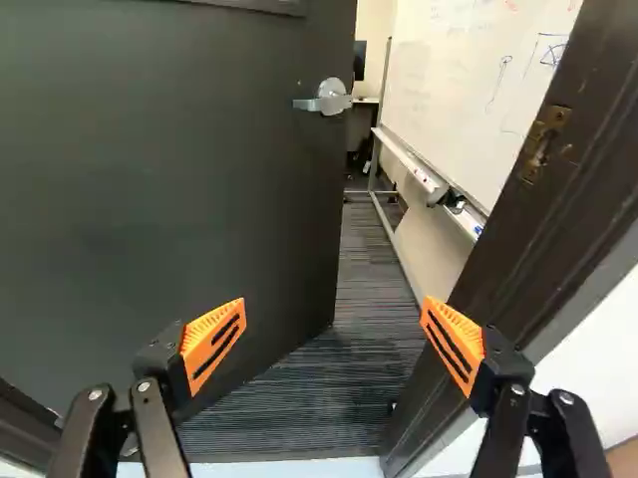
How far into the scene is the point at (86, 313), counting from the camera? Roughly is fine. ~52cm
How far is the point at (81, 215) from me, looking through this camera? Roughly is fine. ~44cm
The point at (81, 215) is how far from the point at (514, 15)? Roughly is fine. ~113cm
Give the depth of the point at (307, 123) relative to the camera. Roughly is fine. ~61cm
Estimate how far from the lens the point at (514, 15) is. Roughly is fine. ~61cm
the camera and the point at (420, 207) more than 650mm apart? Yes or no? yes
